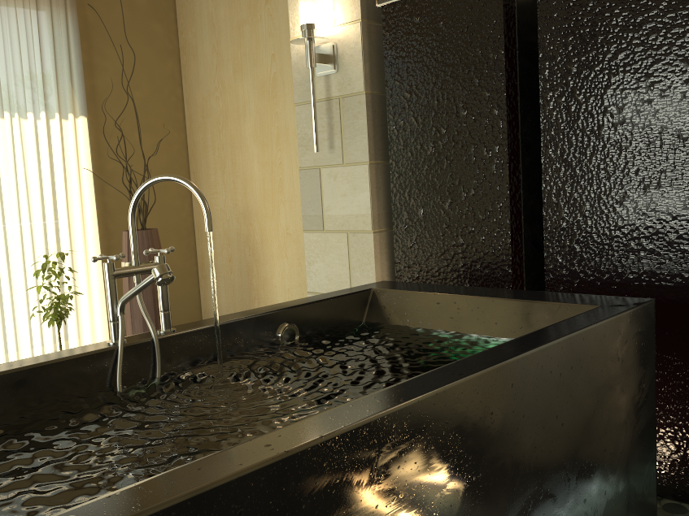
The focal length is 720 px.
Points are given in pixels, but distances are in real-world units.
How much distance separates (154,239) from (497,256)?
5.81 feet

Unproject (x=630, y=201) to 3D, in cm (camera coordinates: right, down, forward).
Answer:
(97, -19, 247)

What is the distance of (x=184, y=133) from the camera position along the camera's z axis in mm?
4696

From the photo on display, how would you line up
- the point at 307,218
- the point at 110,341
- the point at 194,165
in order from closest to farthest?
the point at 110,341 < the point at 307,218 < the point at 194,165

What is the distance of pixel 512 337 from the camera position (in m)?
2.26

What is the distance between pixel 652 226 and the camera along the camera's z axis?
2.43 m

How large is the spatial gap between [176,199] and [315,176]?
1524 mm

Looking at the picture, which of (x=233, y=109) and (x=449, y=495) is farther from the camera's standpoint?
(x=233, y=109)

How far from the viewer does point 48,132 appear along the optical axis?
399 centimetres

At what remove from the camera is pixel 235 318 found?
226 cm

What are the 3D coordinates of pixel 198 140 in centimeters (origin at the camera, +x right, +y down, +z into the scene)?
(-93, -76, 462)

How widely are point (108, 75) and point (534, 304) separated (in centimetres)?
311

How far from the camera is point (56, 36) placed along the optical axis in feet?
13.2

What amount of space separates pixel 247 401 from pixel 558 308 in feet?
3.30

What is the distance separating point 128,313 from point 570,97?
2.35m

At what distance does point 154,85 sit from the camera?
4527 mm

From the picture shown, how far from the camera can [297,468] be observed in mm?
1124

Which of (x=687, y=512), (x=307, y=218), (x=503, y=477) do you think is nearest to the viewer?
(x=503, y=477)

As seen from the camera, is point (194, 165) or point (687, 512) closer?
point (687, 512)

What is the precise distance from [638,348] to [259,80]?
2.77 metres

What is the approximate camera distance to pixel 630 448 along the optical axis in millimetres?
2083

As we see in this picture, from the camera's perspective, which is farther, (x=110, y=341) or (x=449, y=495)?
(x=110, y=341)

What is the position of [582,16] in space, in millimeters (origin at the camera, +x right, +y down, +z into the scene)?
(818, -832, 2512)
